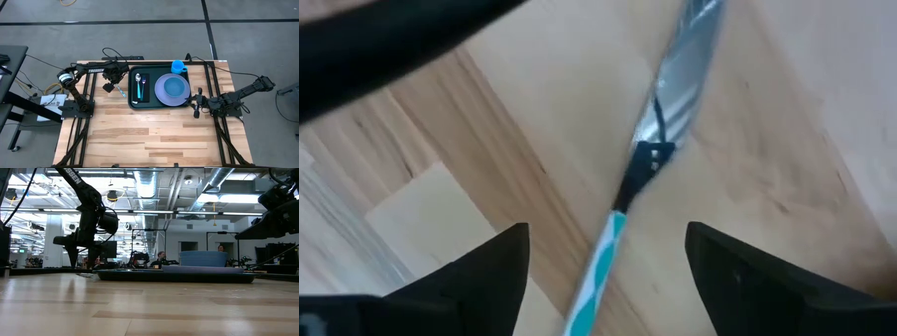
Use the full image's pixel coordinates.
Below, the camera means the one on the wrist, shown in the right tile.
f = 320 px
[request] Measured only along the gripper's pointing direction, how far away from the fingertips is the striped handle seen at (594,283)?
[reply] 17 mm
